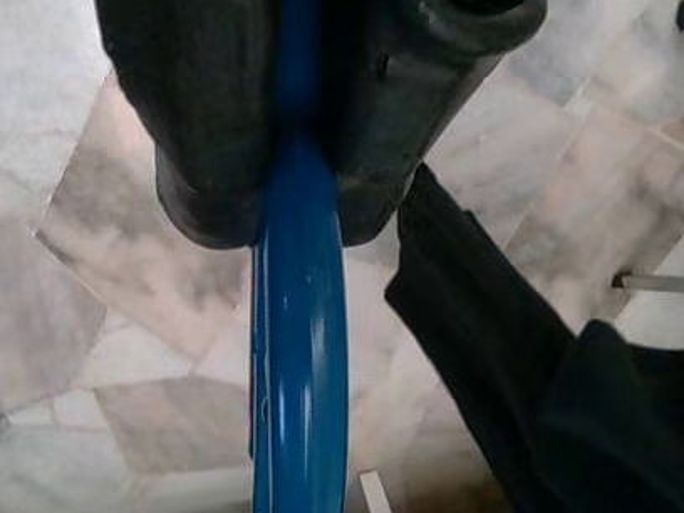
Question: What's the range from the camera to the point at (153, 341) in centimeters?
Answer: approx. 98.7 centimetres

Question: Is the point at (282, 302) more than 4 centimetres from where the picture was taken?
Answer: yes

Question: Depth check: which is nearer the camera, the point at (290, 272) or the point at (10, 31)?
Answer: the point at (290, 272)

Question: depth of the point at (674, 106)
I need it in centimeters.
Answer: approx. 98.2 centimetres

Question: How far does the camera sit from the point at (138, 332) in centimeters?
Answer: approx. 97.0 centimetres

Question: What's the distance between the point at (10, 31) and the point at (138, 332) in centimeters?
Answer: approx. 46.1 centimetres

Question: Find the distance between the point at (508, 136) and the camera. I need it in centimeters.
Answer: approx. 93.5 centimetres

